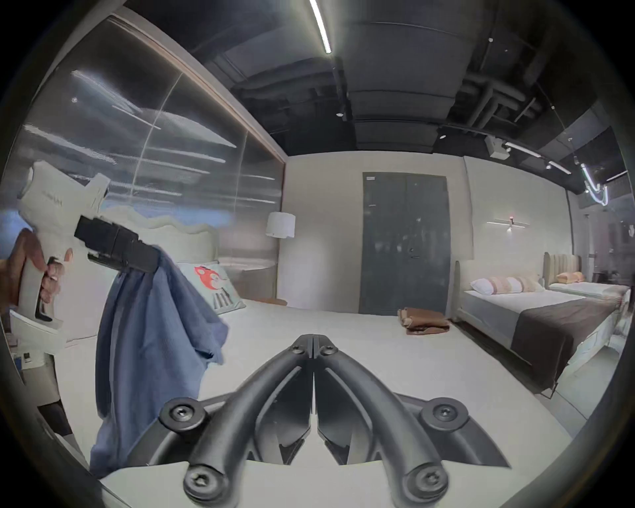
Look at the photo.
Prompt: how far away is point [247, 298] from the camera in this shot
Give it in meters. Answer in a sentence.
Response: From the viewpoint of this photo, point [247, 298] is 2.318 m away.

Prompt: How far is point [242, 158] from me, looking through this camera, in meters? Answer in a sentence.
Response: From the lens, point [242, 158] is about 2.060 m away.

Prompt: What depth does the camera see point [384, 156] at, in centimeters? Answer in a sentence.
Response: Point [384, 156] lies at roughly 277.5 cm from the camera.

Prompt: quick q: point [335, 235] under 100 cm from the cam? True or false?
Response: false

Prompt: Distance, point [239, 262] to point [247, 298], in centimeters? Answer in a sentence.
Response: The distance separating point [239, 262] and point [247, 298] is roughly 50.3 cm.

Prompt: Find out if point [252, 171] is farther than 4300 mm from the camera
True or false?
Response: false

